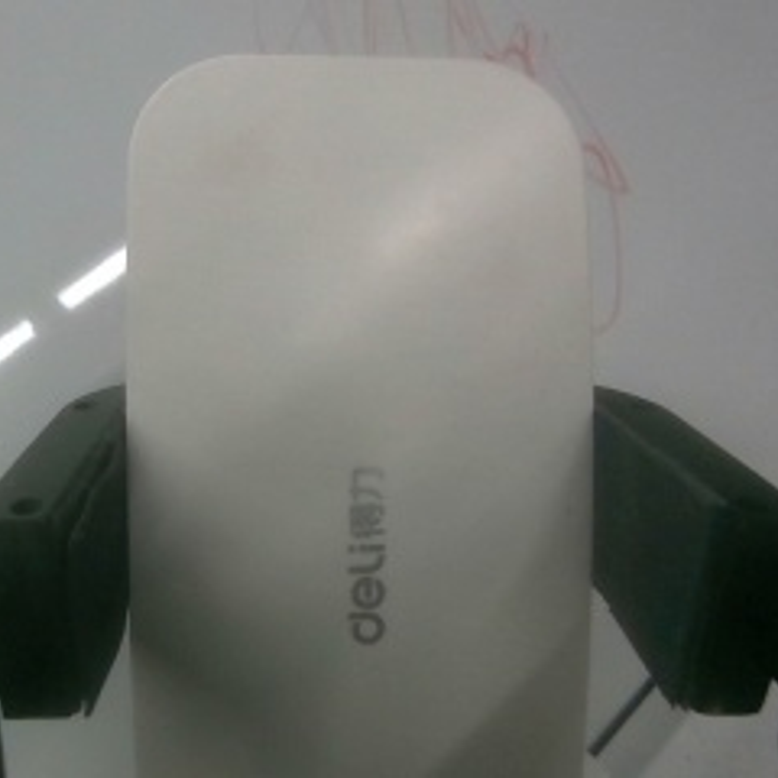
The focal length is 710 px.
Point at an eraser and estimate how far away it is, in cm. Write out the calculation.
Pixel: (364, 426)
Edge pixels: (128, 416), (591, 416)
Span in pixels = 591 - 128 = 463 px
Physical span ≈ 6.0 cm
Depth = focal length × physical span / span in pixels = 710 × 6.0 / 463 = 9.2 cm
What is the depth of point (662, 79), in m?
0.23
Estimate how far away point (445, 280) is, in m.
0.09
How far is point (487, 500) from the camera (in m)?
0.09
